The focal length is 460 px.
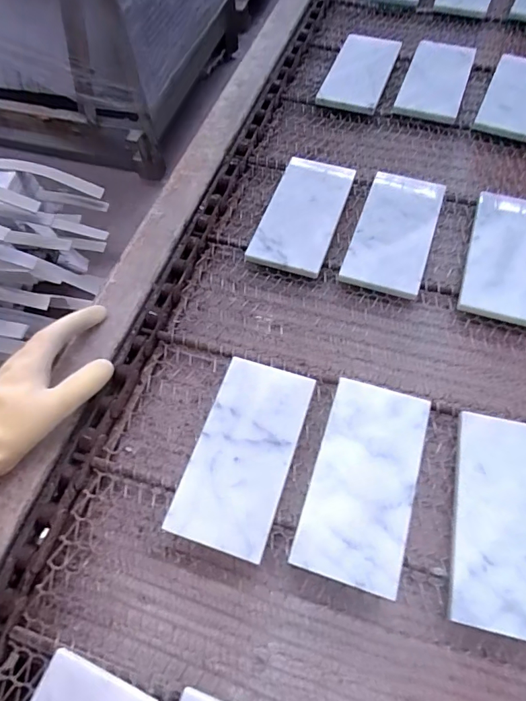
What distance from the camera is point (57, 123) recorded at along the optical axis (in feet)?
5.350

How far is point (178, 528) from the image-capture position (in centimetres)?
34.4

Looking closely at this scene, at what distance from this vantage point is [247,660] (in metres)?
0.327

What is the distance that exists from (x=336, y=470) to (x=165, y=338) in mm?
203

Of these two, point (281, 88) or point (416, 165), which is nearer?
point (416, 165)

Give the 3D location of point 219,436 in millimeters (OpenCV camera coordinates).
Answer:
(-36, 71, 377)

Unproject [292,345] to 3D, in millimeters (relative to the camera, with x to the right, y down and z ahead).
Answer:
(29, -5, 447)

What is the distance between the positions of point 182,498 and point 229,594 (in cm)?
7.9

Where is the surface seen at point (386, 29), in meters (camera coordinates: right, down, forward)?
(0.205, -0.533, 0.759)

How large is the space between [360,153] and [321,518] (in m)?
0.455

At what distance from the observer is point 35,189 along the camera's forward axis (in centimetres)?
124.5

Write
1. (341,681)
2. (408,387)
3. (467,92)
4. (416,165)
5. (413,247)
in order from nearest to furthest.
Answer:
1. (341,681)
2. (408,387)
3. (413,247)
4. (416,165)
5. (467,92)

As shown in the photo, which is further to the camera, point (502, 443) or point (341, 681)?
point (502, 443)

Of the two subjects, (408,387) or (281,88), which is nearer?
(408,387)

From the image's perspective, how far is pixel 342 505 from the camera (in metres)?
0.348

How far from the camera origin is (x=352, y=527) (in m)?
0.340

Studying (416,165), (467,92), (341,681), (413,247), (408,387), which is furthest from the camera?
(467,92)

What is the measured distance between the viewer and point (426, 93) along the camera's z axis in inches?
24.59

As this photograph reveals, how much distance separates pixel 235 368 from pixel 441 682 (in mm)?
278

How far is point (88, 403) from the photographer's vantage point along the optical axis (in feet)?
1.307

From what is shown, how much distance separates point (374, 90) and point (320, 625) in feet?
2.106

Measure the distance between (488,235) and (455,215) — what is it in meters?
0.054

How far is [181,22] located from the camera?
1780 mm
